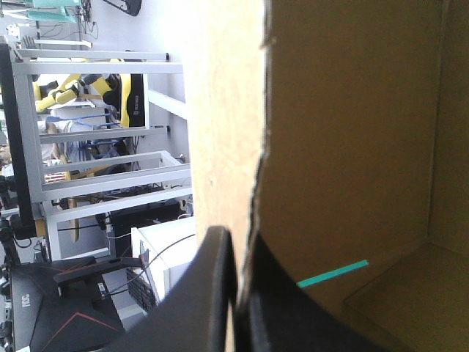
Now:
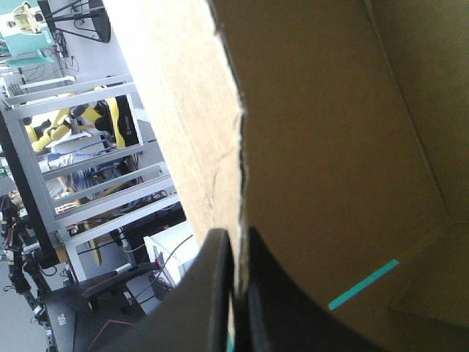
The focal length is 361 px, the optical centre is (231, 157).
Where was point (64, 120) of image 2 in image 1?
[73, 85]
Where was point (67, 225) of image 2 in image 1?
[53, 198]
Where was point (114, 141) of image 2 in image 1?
[119, 118]
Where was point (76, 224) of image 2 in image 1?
[63, 198]
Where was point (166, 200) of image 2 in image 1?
[162, 194]
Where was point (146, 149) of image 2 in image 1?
[150, 134]
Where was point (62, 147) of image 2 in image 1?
[63, 112]
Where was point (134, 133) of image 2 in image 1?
[141, 115]
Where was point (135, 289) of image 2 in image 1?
[111, 283]
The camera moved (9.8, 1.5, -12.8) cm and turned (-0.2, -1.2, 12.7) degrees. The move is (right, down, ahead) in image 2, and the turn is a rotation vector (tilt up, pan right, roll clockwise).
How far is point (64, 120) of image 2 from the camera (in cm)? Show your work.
In image 1: (73, 85)
Lens distortion: small
Corrected for the turn = (73, 85) rotated by (0.2, 1.2, -12.7) degrees = (70, 120)
Shift in x = 70 - 64 = 6 px, too small to triangulate
Estimated depth ≈ 298.2 cm
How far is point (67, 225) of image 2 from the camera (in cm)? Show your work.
In image 1: (53, 198)
Lens distortion: small
Corrected for the turn = (53, 198) rotated by (0.2, 1.2, -12.7) degrees = (75, 233)
Shift in x = 75 - 67 = 8 px, too small to triangulate
Estimated depth ≈ 178.8 cm
